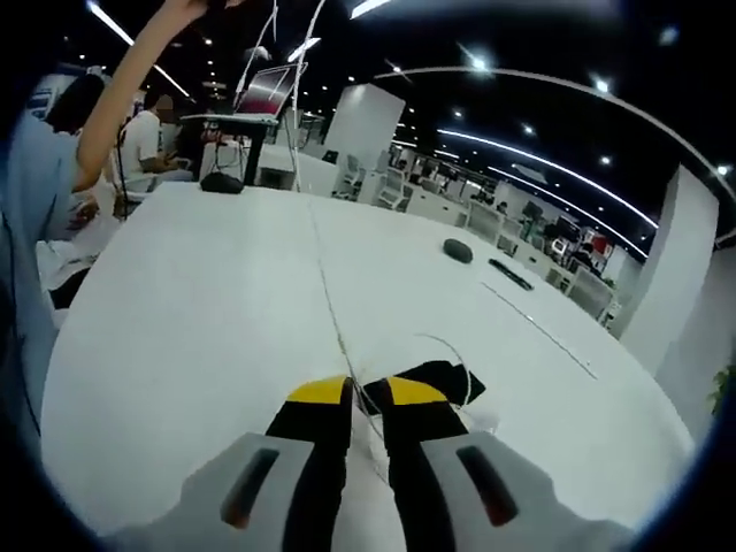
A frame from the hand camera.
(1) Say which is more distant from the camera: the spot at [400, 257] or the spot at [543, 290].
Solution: the spot at [543, 290]
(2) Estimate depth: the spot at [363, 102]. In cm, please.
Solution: approx. 384.3 cm
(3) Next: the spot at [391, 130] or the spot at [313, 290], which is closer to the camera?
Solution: the spot at [313, 290]
